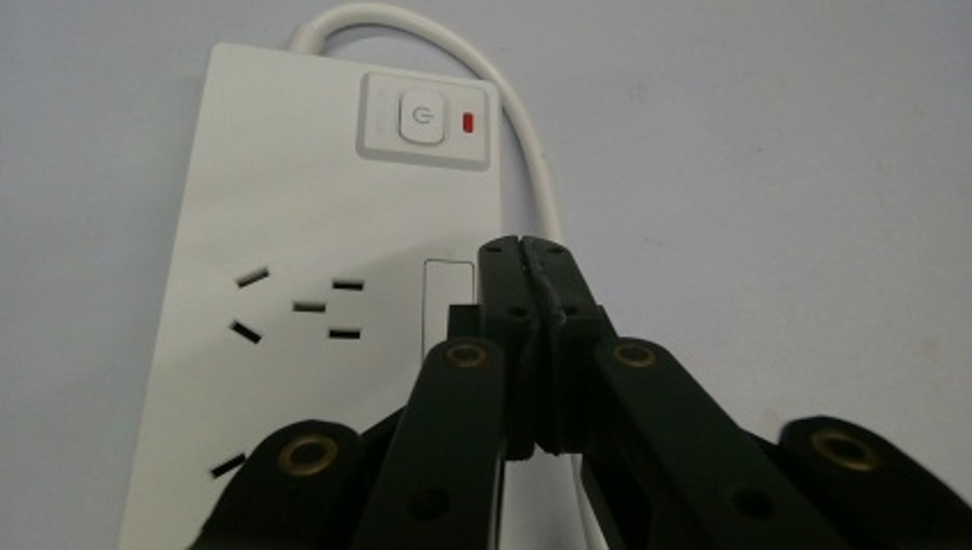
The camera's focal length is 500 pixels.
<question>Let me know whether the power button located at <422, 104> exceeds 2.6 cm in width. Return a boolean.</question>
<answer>False</answer>
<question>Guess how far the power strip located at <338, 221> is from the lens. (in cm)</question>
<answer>Approximately 13.5 cm.</answer>
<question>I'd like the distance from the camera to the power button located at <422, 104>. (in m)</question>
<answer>Maybe 0.147 m.</answer>
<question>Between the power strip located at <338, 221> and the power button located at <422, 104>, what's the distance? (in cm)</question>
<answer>It comes to 4.4 cm.</answer>
